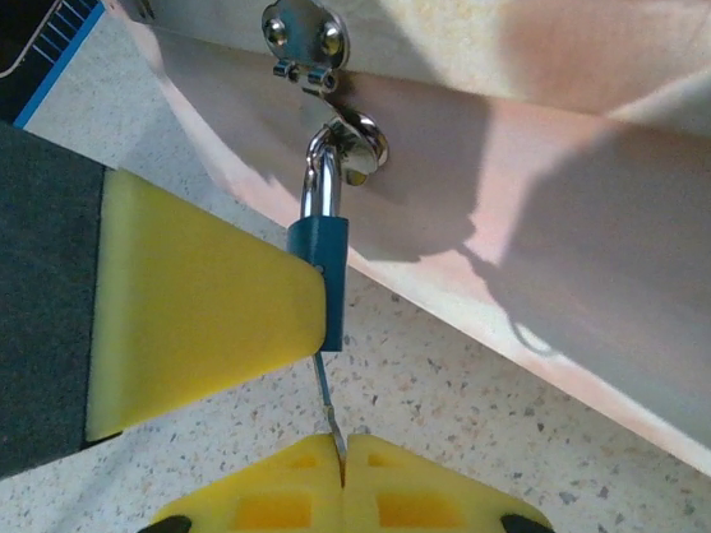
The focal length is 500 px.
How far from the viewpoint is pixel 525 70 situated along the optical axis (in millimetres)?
59

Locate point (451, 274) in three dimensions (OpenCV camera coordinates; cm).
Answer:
(2.2, 0.2, 11.8)

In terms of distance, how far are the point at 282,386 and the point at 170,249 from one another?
157 mm

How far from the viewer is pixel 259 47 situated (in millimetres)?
95

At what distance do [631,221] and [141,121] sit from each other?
413 mm

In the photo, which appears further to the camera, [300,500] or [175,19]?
[175,19]

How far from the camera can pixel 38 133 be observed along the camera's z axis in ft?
1.70

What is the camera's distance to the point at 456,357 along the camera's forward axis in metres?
0.18

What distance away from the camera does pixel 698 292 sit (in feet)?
0.23

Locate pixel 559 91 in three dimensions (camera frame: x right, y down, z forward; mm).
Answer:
(23, -20, 58)

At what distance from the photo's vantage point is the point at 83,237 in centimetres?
6.1

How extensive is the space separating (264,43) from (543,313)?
75 millimetres

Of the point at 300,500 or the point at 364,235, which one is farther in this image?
the point at 364,235

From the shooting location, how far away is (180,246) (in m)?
0.07

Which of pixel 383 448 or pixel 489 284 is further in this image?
pixel 489 284

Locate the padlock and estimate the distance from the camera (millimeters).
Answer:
(333, 263), 88 millimeters

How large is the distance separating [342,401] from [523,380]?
0.226 feet

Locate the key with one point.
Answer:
[328, 406]

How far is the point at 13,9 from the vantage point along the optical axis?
0.11m
